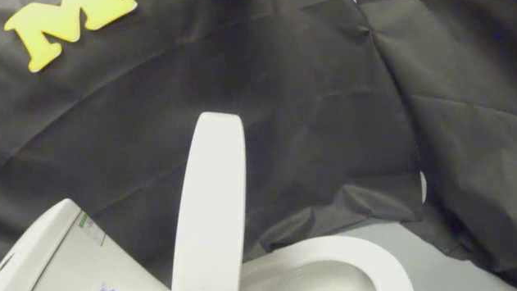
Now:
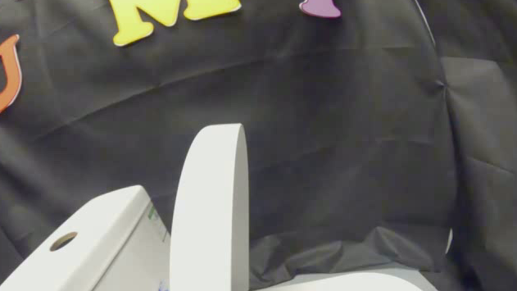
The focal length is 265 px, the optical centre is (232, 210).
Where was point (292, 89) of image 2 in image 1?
[209, 69]
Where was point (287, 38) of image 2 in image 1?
[194, 21]
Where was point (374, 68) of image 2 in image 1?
[290, 28]
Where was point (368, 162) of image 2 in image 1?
[312, 124]
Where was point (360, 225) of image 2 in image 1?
[325, 187]
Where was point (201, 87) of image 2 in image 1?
[120, 89]
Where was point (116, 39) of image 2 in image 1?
[31, 66]
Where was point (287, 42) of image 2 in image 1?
[194, 25]
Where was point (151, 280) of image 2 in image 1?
[91, 283]
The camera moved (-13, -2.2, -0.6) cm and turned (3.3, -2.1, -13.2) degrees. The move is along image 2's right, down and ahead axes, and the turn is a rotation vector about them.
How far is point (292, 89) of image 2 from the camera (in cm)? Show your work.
Match in image 1: (209, 69)
Lens distortion: too large to triangulate
Estimated depth ~ 78.2 cm
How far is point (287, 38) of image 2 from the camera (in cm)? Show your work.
Match in image 1: (194, 21)
Lens distortion: too large to triangulate
Estimated depth ~ 66.1 cm
